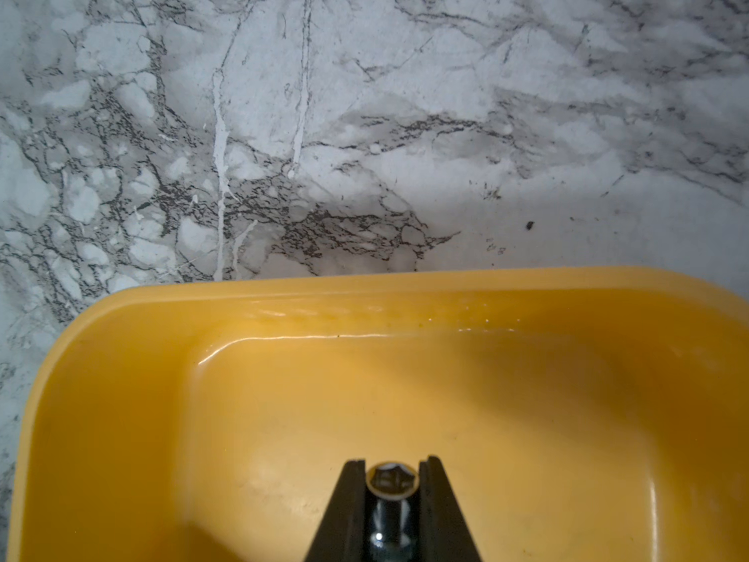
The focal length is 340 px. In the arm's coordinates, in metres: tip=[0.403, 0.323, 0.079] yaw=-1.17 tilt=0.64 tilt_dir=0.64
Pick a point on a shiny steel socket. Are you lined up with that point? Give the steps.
Shiny steel socket: at (392, 480)
Where the gripper would land if lowered vertically: (394, 483)
Offset right in the picture ≈ 0.003 m
Offset up in the picture ≈ 0.007 m
Picture right, in the arm's axes = (cos(yaw), sin(yaw)) = (cos(-1.17), sin(-1.17)) = (0.390, -0.921)
Picture up, in the arm's axes = (-sin(yaw), cos(yaw)) = (0.921, 0.390)
Move = offset right × picture right + offset up × picture up = 0.003 × (0.390, -0.921) + 0.007 × (0.921, 0.390) = (0.008, 0.000) m
Goal = tip + move = (0.403, 0.323) + (0.008, 0.000) = (0.411, 0.323) m
Length of the move = √(0.008² + 0.000²) = 0.008 m
Lined up (within 0.02 m)? 0.008 < 0.02, so yes
